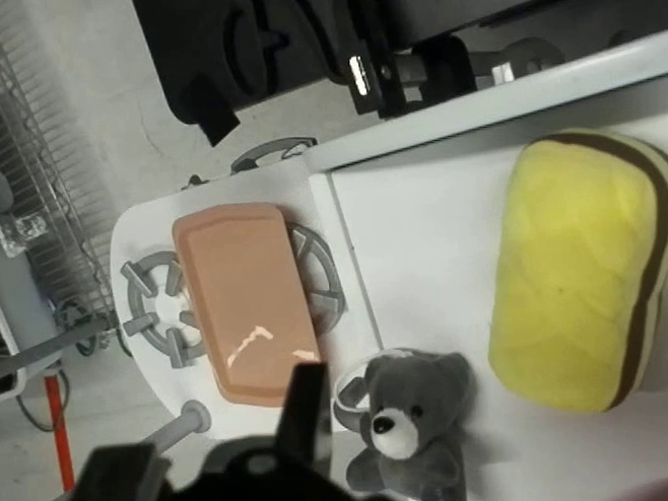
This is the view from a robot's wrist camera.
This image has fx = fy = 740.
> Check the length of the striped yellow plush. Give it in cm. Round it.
8 centimeters
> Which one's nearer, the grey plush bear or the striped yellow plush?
The striped yellow plush
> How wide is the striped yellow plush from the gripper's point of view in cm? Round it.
5 centimeters
